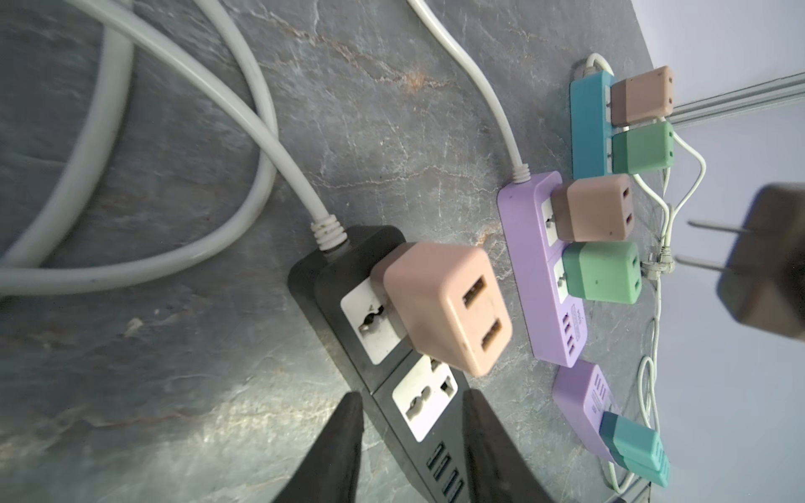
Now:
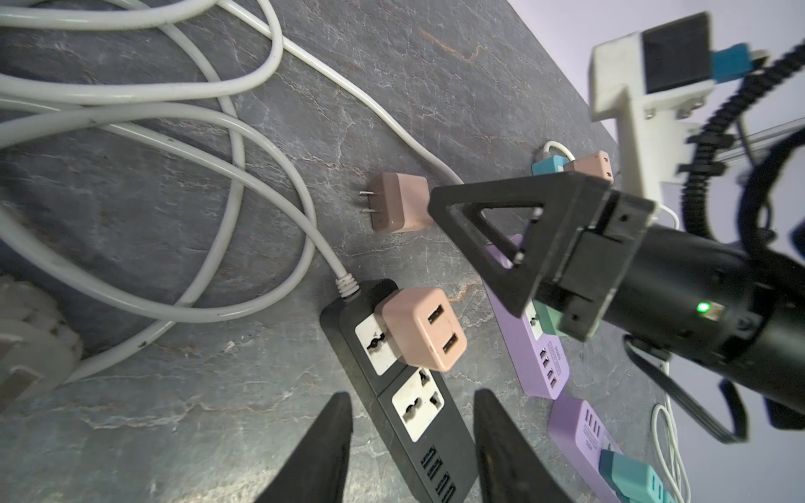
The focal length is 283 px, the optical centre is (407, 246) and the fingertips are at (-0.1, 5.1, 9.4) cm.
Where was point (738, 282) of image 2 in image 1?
out of view
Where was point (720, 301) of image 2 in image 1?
out of view
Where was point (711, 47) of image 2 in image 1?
out of view
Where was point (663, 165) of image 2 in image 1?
out of view
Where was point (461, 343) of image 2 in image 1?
[505, 331]
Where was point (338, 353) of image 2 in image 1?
[317, 327]
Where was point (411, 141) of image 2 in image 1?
[430, 19]
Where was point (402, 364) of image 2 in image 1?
[408, 347]
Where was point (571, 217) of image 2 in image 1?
out of view
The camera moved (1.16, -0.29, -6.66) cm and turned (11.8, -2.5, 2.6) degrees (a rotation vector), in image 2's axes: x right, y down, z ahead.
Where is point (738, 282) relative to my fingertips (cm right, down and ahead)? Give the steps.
Same point in image 1: out of view, so can't triangulate
Depth by eye ≈ 12.2 cm
Right of the camera = (x − centre x) × depth ÷ focal length = (738 − 407) × 12.2 ÷ 283 = 14.3 cm
Down from the camera = (y − centre y) × depth ÷ focal length = (282 − 246) × 12.2 ÷ 283 = 1.6 cm
From the fingertips = (right, down, depth) − fingertips = (14.3, 1.6, 12.2) − (-0.1, 5.1, 9.4) = (14.4, -3.5, 2.8) cm
If I closed now, would that point be between the fingertips? no
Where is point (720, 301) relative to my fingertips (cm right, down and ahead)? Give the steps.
Same point in image 1: out of view, so can't triangulate
Depth by eye ≈ 12.2 cm
Right of the camera ≈ 13.6 cm
Down from the camera ≈ 2.2 cm
From the fingertips = (right, down, depth) − fingertips = (13.6, 2.2, 12.2) − (-0.1, 5.1, 9.4) = (13.7, -2.9, 2.8) cm
If I closed now, would that point be between the fingertips? no
